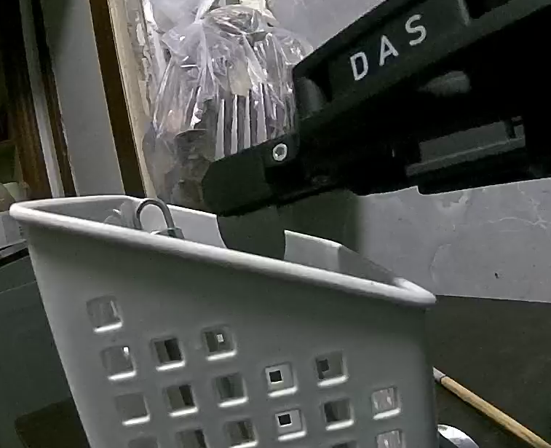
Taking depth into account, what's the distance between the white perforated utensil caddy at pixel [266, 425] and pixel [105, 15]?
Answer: around 93.8 cm
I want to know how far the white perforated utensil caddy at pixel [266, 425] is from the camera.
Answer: around 10.0 cm
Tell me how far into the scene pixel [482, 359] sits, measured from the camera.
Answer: around 41.7 cm
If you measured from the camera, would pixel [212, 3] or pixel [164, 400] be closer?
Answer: pixel [164, 400]
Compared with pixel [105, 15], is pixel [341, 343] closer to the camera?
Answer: yes
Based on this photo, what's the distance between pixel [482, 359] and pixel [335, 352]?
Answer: around 36.5 cm
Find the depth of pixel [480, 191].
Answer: around 57.1 cm
